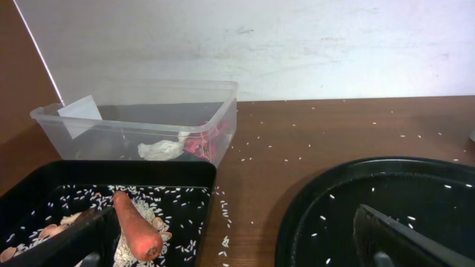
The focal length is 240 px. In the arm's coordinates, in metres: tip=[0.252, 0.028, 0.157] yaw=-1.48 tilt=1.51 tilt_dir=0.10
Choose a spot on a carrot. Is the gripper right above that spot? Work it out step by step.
Carrot: pixel (137, 227)
Where the gripper would land: below the picture
Offset right in the picture ~ -0.111 m
Offset up in the picture ~ 0.101 m
Picture right, in the arm's axes = (cos(yaw), sin(yaw)) = (cos(-1.48), sin(-1.48)) = (0.091, -0.996)
Picture up, in the arm's axes = (-sin(yaw), cos(yaw)) = (0.996, 0.091)
Move = offset right * picture right + offset up * picture up = -0.111 * (0.091, -0.996) + 0.101 * (0.996, 0.091) = (0.090, 0.120) m
New position = tip + move = (0.252, 0.028) + (0.090, 0.120) = (0.342, 0.148) m
Distance to move = sqrt(0.090**2 + 0.120**2) = 0.150 m
Lined up (within 0.02 m)? 0.150 >= 0.02, so no
